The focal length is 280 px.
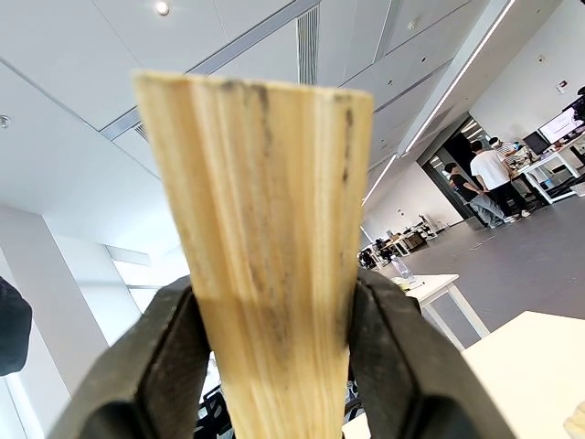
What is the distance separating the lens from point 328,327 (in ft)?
0.251

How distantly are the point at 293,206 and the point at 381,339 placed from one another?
0.037m

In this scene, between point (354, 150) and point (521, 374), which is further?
point (521, 374)

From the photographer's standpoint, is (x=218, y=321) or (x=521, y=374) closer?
(x=218, y=321)

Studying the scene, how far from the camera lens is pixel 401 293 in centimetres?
7.3

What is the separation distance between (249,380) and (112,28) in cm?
188.3

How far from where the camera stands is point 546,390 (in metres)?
0.464

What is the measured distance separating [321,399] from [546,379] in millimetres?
631

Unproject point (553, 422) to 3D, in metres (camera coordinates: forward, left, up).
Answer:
(0.400, -0.396, -0.265)

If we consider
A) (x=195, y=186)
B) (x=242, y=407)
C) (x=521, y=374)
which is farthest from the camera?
(x=521, y=374)

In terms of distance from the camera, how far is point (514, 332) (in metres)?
0.674

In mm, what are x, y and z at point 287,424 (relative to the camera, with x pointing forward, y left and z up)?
(89, 0, -58)

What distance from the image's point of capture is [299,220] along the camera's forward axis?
2.53 inches

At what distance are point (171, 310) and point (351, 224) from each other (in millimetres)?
49

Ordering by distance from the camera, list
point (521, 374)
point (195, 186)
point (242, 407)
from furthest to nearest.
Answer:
point (521, 374)
point (242, 407)
point (195, 186)

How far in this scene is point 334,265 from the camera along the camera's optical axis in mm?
70

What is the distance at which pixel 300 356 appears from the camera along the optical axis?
7.9 cm

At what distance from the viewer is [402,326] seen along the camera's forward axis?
0.205 feet

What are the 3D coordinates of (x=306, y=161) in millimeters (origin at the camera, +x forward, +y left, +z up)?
(61, -4, 18)

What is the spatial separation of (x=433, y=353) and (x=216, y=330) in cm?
5.3

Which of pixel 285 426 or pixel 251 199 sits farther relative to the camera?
pixel 285 426

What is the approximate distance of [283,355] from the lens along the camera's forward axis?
0.078 meters

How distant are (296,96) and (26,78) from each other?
1982 millimetres
